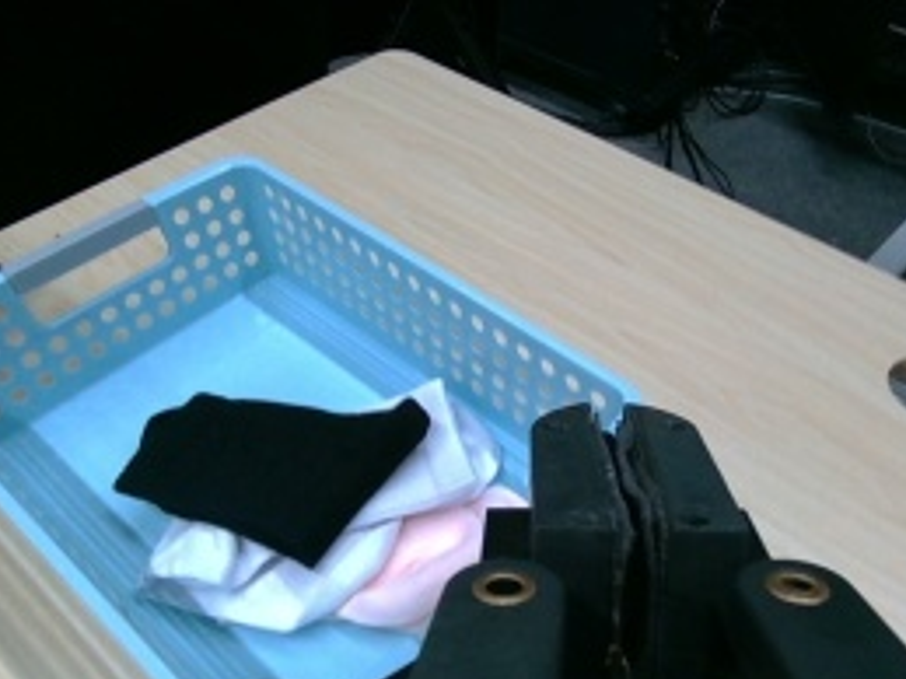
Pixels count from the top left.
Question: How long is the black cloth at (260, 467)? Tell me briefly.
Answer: I'd guess 127 mm.

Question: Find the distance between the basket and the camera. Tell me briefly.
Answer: The depth is 475 mm.

